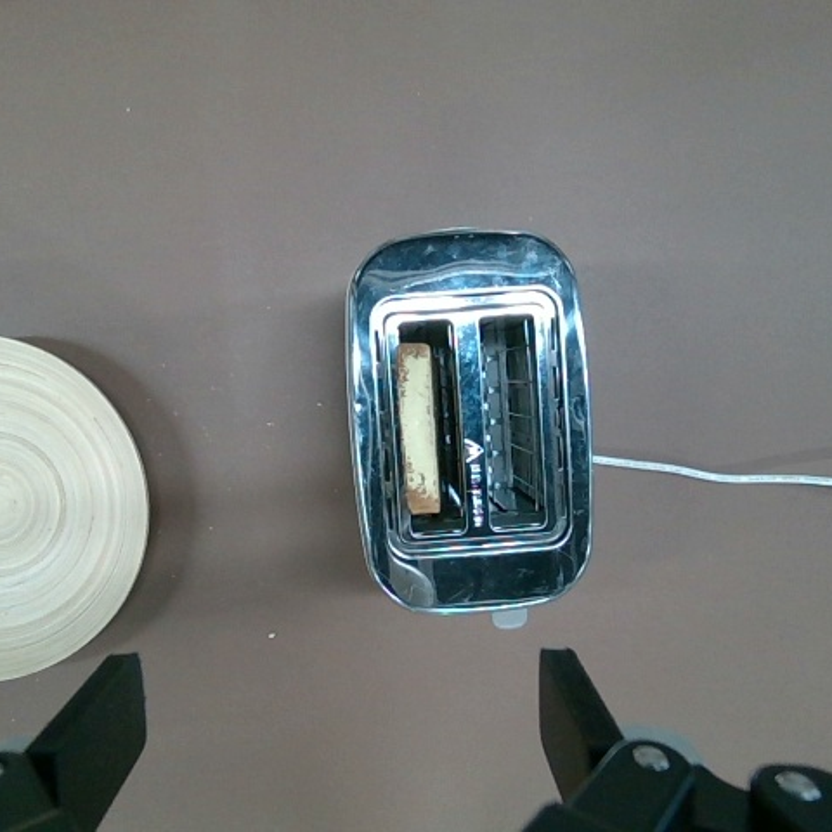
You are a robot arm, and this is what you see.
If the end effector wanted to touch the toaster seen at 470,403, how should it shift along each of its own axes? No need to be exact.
Right 7 cm, up 4 cm and forward 27 cm.
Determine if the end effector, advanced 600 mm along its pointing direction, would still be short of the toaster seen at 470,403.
No.
